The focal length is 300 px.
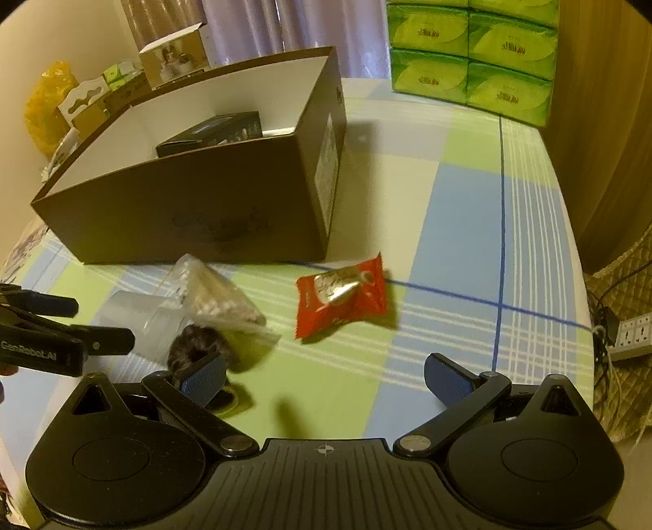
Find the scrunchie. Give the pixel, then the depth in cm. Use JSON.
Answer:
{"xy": [196, 347], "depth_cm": 19.0}

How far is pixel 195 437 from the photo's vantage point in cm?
6.0

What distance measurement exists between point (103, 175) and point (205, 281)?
0.125m

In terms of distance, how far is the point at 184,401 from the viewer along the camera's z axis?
7.3cm

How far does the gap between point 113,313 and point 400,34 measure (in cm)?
53.1

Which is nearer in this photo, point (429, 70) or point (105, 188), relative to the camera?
point (105, 188)

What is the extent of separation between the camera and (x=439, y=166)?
0.305 metres

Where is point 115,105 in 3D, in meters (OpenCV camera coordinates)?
(-0.841, -0.709, 0.851)

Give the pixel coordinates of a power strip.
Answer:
(630, 332)

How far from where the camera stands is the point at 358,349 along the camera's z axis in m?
0.206

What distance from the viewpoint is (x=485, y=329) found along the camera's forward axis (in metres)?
0.197

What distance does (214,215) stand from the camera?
0.712ft

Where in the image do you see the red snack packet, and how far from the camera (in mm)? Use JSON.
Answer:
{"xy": [342, 296], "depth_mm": 203}

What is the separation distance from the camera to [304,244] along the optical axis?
23.6cm

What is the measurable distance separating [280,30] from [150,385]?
1551mm

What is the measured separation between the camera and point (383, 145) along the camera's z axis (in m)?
0.342

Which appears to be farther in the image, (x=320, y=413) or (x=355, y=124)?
(x=355, y=124)

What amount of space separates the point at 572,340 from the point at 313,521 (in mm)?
238

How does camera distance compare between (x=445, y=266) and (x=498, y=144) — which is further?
(x=498, y=144)

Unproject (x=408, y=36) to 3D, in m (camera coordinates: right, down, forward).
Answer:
(0.128, -0.381, 0.345)
